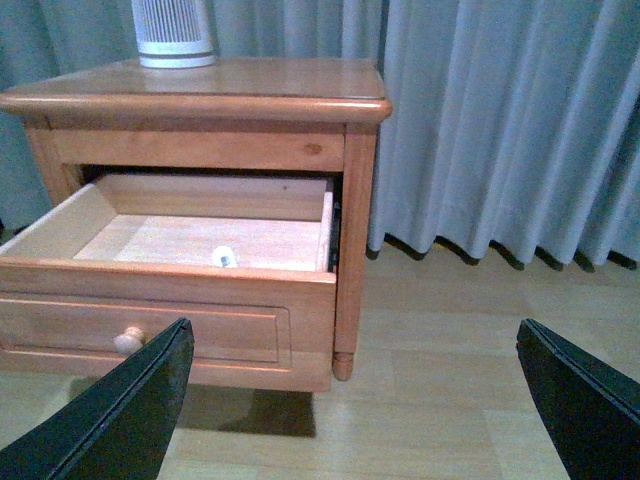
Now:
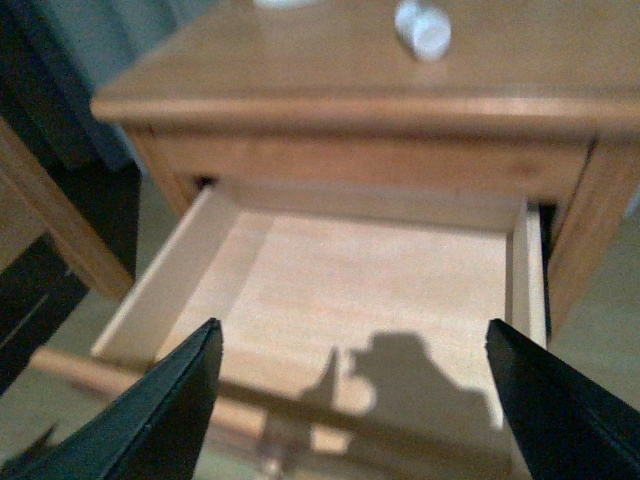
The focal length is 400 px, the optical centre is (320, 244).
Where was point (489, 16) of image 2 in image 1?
[297, 78]
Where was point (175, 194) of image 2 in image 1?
[60, 187]
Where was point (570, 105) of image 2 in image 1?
[326, 102]
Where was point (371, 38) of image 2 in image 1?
[223, 80]
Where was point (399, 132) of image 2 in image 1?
[236, 122]
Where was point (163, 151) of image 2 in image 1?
[55, 141]
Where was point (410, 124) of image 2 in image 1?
[241, 113]
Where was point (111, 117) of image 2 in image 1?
[14, 106]
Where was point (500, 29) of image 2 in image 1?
[301, 81]
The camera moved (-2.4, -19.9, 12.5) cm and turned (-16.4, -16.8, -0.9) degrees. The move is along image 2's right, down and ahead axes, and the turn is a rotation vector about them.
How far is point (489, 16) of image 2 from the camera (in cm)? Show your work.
Match in image 1: (297, 78)
Lens distortion: small
Corrected for the turn = (297, 78) rotated by (16.4, 16.8, 0.9) degrees = (428, -88)
Shift in y = -88 - 16 = -104 px
Pixels from centre = -88 - 244 = -332 px
Depth = (focal length * move down - pixels from centre * move ahead) / shift = (400 * (-19.9) - (-332) * 12.5) / (-104) = (-7960 - (-4150)) / (-104) = -3810 / (-104) = 36.6 cm
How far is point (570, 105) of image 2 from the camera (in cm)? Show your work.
Match in image 1: (326, 102)
Lens distortion: small
Corrected for the turn = (326, 102) rotated by (16.4, 16.8, 0.9) degrees = (464, -59)
Shift in y = -59 - 105 = -164 px
Pixels from centre = -59 - 244 = -303 px
Depth = (focal length * move down - pixels from centre * move ahead) / shift = (400 * (-19.9) - (-303) * 12.5) / (-164) = (-7960 - (-3787.5)) / (-164) = -4172.5 / (-164) = 25.4 cm
